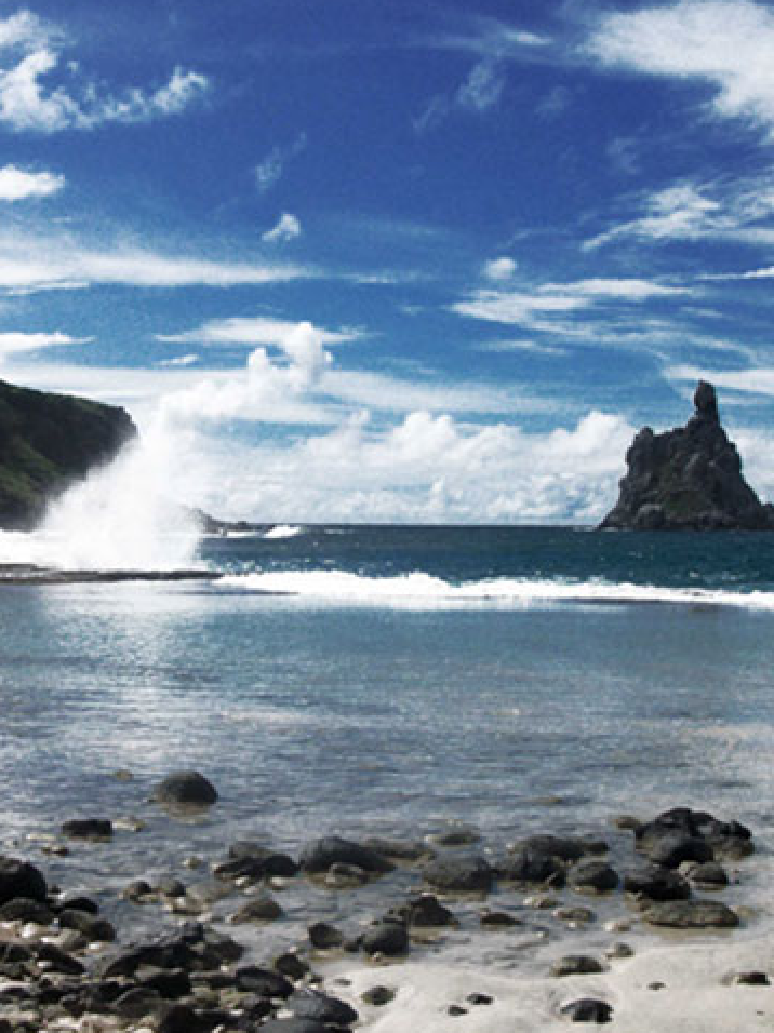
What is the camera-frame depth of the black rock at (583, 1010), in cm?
827.3
